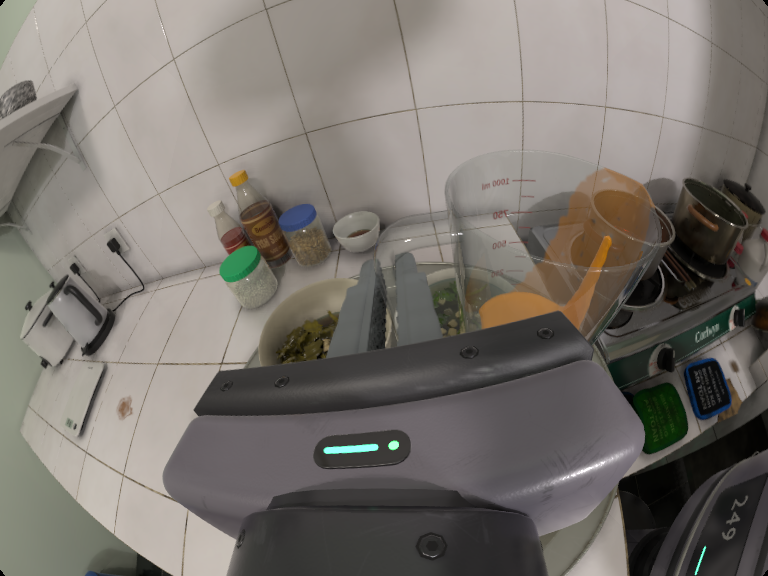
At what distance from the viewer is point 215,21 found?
273 millimetres

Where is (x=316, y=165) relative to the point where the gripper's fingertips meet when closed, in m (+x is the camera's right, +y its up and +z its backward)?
(-0.133, 0.223, -0.316)

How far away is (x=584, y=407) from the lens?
0.136 feet

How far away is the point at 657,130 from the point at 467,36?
505mm

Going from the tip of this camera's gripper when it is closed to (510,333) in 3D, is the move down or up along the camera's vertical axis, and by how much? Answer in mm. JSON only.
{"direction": "down", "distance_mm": 21}

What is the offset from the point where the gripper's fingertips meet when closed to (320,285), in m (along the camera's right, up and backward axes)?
(-0.096, -0.006, -0.223)

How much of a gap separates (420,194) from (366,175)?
0.114 metres

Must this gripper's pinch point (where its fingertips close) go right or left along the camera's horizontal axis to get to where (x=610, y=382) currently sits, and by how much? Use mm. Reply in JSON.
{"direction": "right", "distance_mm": 42}

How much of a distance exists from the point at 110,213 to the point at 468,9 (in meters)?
0.953

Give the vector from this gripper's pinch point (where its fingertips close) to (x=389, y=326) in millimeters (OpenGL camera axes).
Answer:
(2, -54, -142)

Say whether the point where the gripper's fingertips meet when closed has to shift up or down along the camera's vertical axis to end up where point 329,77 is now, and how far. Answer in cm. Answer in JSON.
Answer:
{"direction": "up", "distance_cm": 34.0}

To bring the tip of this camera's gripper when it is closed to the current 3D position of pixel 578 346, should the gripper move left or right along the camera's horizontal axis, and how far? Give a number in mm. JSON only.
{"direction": "right", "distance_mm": 42}

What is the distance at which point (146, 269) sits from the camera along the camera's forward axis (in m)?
0.674

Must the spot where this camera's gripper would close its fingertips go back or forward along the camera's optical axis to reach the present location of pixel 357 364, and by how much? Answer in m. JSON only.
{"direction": "back", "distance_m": 0.112}

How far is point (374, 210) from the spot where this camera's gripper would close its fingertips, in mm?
421

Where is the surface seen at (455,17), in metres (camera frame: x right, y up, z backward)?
(0.114, 0.430, -0.301)

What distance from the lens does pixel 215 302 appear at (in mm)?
557

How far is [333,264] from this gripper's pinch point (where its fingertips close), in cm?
38.8

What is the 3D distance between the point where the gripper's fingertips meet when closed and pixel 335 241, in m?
0.450

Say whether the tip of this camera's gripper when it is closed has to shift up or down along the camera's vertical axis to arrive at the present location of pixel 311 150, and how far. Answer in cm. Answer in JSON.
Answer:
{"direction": "up", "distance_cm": 24.5}
